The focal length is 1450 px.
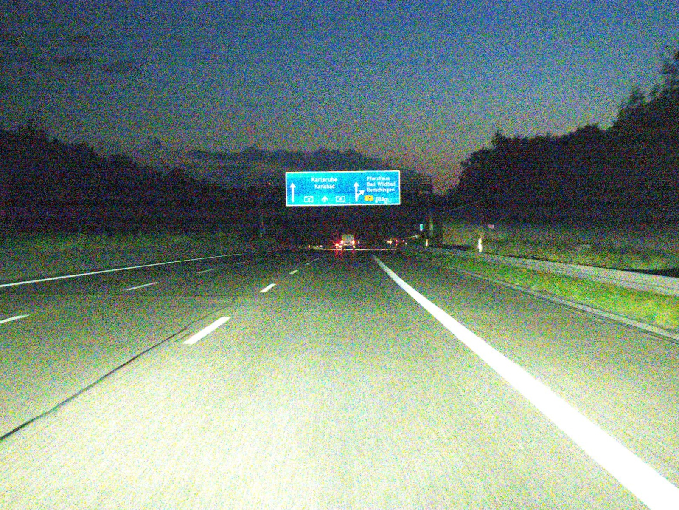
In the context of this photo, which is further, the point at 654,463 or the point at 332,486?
the point at 654,463

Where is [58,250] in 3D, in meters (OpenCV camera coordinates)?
(-9.86, -0.13, 51.10)

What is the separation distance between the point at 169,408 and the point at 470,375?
13.8ft

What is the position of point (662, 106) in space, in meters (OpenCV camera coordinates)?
(10.04, -4.59, 45.13)

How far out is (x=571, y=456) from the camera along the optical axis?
397 inches

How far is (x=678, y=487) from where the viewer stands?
8.88 meters

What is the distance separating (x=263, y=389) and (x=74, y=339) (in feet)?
22.1

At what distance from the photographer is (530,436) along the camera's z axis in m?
11.0

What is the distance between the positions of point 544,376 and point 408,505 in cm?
761

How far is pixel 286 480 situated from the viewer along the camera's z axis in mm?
9034

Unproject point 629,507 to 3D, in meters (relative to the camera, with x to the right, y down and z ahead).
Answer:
(1.63, 1.41, 8.17)

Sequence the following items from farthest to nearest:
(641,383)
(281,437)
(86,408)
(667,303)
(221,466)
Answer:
(667,303), (641,383), (86,408), (281,437), (221,466)

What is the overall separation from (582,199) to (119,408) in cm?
4154

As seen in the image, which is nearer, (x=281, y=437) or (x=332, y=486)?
(x=332, y=486)

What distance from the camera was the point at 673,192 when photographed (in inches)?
1468

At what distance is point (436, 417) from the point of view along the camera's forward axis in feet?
39.4

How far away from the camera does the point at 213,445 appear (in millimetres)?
10350

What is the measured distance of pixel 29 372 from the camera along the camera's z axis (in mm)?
15274

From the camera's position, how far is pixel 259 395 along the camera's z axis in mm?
13586

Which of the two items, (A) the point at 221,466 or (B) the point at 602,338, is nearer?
(A) the point at 221,466

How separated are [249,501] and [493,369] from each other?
27.2 ft

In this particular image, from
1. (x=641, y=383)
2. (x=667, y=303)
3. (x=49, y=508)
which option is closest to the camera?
(x=49, y=508)

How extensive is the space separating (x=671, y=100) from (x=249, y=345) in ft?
88.2
